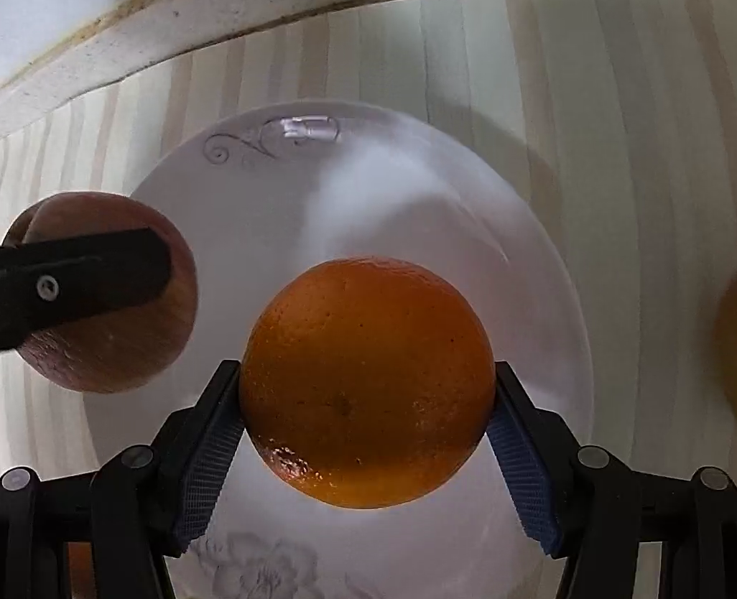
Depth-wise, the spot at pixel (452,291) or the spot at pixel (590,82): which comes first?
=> spot at pixel (452,291)
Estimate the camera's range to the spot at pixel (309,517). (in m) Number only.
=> 0.17
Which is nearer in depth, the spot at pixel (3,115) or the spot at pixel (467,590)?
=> spot at pixel (467,590)
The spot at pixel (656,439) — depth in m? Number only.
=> 0.13
